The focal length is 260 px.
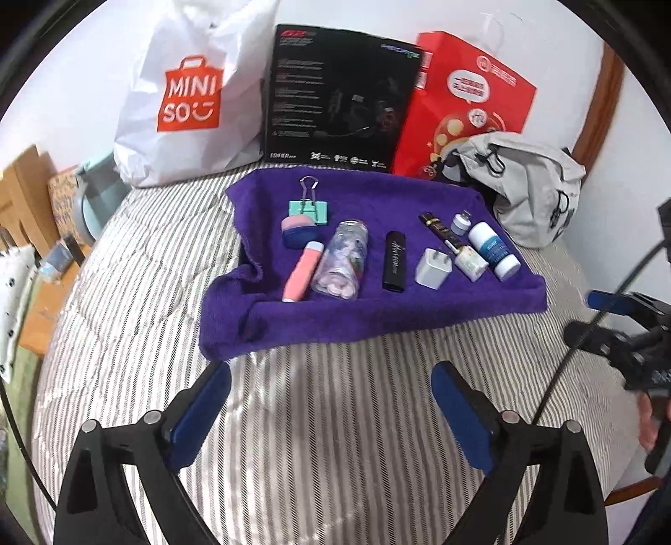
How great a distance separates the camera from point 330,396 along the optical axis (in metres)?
0.177

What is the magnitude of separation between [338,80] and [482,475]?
47.6 cm

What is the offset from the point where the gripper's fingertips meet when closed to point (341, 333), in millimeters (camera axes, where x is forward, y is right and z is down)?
(67, 8, -2)

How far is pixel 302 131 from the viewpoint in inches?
13.17

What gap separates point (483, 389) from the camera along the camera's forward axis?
191 mm

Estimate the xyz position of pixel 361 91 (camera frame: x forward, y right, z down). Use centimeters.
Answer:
(28.7, 4.3, -28.5)

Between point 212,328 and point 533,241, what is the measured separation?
46.9 cm

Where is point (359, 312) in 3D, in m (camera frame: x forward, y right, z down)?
(0.187, 0.020, 0.016)

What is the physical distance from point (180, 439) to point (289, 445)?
0.355 feet

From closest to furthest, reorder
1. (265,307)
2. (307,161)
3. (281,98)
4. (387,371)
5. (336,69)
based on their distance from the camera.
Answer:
(265,307)
(387,371)
(336,69)
(281,98)
(307,161)

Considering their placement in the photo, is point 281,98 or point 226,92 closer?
point 226,92

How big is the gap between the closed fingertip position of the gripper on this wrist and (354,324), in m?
0.066

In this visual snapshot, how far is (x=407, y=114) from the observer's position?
0.316 metres

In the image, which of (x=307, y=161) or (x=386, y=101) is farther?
(x=307, y=161)

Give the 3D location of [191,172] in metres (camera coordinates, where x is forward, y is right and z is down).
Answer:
(0.302, -0.200, -0.169)

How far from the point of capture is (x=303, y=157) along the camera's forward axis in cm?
37.0

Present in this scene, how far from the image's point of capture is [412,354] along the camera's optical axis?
20.6 centimetres

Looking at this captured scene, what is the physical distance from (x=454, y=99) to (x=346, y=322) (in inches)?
14.33

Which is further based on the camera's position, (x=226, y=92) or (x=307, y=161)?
(x=307, y=161)

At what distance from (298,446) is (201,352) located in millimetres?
96

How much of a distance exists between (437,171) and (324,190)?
8.28 inches

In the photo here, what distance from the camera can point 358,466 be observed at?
0.146m

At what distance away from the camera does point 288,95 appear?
28.5 cm

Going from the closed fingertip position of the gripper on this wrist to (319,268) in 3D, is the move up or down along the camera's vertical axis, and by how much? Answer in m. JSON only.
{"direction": "up", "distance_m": 0.054}

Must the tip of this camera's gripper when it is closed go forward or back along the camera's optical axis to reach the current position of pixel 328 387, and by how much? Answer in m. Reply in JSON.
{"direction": "forward", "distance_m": 0.050}

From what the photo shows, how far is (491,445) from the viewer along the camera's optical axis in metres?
0.057

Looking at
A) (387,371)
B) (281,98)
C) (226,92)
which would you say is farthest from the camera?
(281,98)
